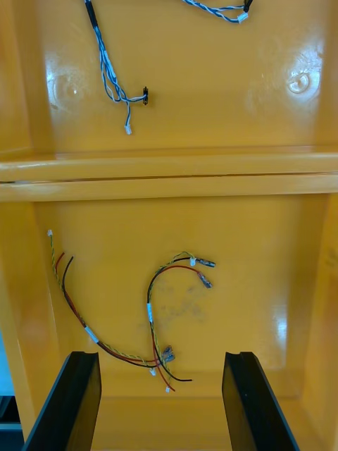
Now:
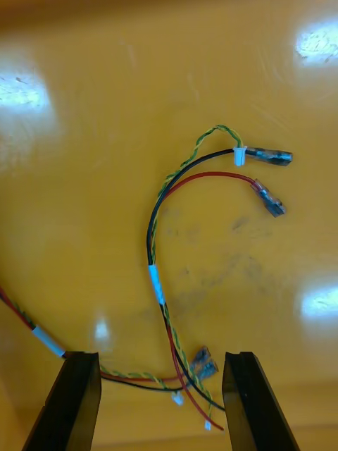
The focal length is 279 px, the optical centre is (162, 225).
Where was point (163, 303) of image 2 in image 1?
[151, 321]
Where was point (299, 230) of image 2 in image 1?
[218, 295]
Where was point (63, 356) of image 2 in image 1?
[97, 343]
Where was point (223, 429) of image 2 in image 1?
[175, 392]
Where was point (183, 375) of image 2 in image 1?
[157, 359]
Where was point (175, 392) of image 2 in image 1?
[152, 368]
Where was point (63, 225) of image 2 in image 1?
[109, 280]
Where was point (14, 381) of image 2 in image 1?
[68, 353]
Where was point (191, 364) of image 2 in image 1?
[162, 354]
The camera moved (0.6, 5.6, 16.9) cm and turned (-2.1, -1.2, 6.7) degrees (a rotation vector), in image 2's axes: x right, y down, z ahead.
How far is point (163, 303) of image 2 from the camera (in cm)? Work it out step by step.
Match in image 1: (151, 321)
Lens distortion: small
With the camera's turn undone = (151, 321) rotated by (2.1, 1.2, -6.7) degrees = (167, 310)
Disparity in y = 310 - 303 = 7 px, too small to triangulate
Depth ≈ 15.8 cm
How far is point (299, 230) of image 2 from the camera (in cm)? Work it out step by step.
Match in image 1: (218, 295)
Lens distortion: small
With the camera's turn undone = (218, 295) rotated by (2.1, 1.2, -6.7) degrees = (231, 277)
Disparity in x = 231 - 299 = -68 px
Pixels from centre = 231 - 162 = 69 px
Depth = (focal length * move right - pixels from centre * move ahead) / disparity = (279 * 0.6 - 69 * 16.9) / (-68) = (167.4 - 1166.1) / (-68) = -998.7 / (-68) = 14.7 cm
